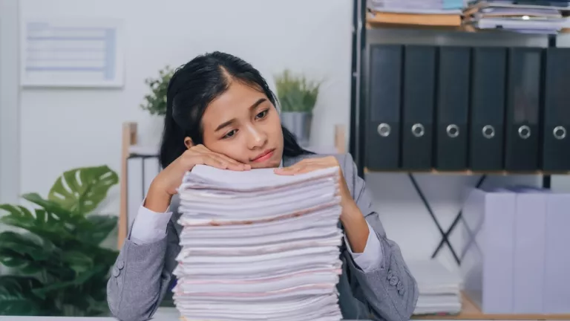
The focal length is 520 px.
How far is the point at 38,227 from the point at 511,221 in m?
1.39

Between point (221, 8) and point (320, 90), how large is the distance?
44 centimetres

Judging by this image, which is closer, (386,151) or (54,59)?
(386,151)

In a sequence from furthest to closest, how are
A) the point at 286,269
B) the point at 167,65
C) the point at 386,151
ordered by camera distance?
the point at 167,65 → the point at 386,151 → the point at 286,269

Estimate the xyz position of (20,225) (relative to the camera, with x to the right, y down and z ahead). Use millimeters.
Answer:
(-771, 189, 1508)

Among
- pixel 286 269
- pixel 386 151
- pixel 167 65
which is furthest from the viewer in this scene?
pixel 167 65

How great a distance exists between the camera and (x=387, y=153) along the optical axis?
1.48 meters

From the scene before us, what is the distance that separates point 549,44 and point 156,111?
4.29ft

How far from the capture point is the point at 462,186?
183 cm

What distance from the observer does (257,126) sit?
0.79 m

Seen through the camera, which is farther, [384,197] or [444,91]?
[384,197]

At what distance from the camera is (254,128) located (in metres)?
0.79

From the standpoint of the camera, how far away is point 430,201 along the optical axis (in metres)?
1.83

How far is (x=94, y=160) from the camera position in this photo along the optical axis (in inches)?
71.1

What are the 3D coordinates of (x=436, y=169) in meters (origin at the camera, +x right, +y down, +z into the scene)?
(0.44, 0.02, 1.50)

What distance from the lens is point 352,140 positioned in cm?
163

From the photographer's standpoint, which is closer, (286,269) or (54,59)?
(286,269)

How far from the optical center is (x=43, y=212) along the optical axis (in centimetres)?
155

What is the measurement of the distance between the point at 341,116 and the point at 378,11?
42cm

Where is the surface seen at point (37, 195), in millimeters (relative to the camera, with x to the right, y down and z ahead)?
(-755, 107, 1578)

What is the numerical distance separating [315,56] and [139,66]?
60 cm

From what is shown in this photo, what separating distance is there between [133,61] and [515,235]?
1340 mm

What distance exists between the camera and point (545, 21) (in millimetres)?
1485
